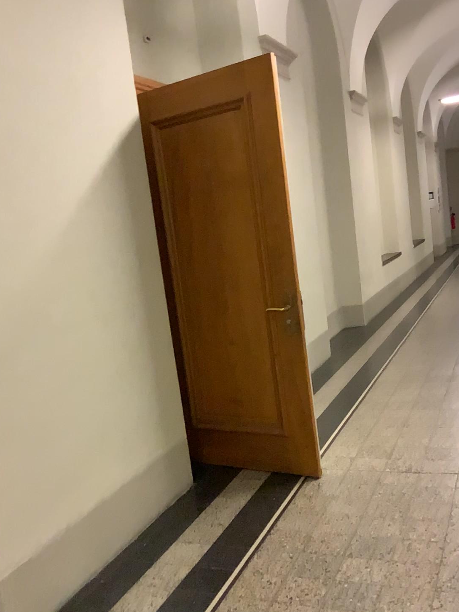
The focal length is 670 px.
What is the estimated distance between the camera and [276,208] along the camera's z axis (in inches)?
149

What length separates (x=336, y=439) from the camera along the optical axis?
4473 mm

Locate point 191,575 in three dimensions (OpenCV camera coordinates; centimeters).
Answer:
(-17, 118, 291)

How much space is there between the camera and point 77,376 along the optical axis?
3044mm

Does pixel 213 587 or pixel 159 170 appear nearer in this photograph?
pixel 213 587

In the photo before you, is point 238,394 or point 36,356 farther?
point 238,394

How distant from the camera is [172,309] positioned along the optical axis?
4242mm

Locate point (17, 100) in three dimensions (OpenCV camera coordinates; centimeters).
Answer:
(-88, -85, 280)

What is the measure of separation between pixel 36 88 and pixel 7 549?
76.0 inches

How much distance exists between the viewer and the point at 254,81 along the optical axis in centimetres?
370

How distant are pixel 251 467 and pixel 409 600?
1684 mm

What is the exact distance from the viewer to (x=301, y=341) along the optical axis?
3844 mm

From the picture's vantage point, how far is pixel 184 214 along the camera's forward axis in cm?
413

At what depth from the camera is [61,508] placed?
2880 millimetres

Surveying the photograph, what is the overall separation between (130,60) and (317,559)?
110 inches

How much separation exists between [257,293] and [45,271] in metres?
1.40

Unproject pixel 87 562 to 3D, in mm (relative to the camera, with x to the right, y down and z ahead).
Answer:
(-645, 1160, 2991)

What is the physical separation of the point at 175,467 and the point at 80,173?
176 cm

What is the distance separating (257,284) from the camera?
390 centimetres

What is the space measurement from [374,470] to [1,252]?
2.41 m
